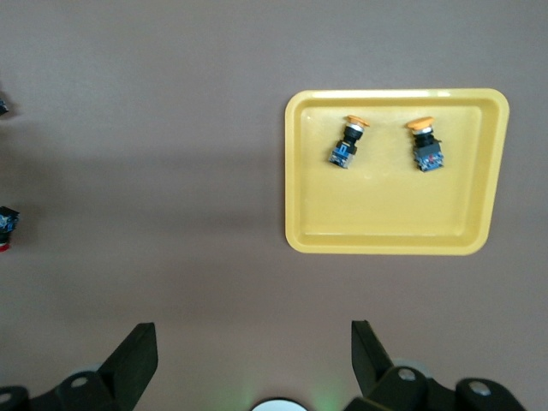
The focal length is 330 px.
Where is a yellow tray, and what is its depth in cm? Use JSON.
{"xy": [385, 243], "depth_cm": 56.1}
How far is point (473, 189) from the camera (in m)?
0.541
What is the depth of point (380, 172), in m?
0.547
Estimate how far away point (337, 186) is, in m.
0.557
